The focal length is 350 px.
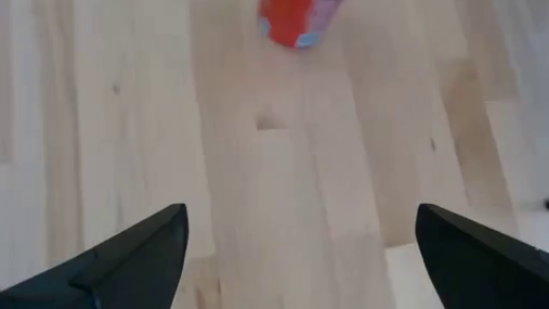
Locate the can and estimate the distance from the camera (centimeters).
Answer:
(302,3), 26.4 centimeters

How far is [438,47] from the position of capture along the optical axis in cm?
35.7

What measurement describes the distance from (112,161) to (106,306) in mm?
237

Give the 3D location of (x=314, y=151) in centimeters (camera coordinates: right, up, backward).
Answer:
(3.5, 0.3, -30.8)

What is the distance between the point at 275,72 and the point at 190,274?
185 mm

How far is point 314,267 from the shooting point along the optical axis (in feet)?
0.940

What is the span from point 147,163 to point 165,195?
30 mm

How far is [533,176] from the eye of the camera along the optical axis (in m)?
0.346

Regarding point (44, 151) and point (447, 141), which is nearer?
point (44, 151)

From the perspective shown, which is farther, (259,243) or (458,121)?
(458,121)

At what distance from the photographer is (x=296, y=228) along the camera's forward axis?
0.953 ft

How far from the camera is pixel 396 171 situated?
319 millimetres

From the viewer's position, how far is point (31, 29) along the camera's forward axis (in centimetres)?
28.6

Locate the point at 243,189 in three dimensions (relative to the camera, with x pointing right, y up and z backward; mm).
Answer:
(-26, -29, -290)

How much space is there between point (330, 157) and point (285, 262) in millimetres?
98

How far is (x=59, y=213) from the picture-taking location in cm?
26.1

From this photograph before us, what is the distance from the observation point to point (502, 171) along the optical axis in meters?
0.340

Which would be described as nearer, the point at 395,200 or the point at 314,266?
the point at 314,266
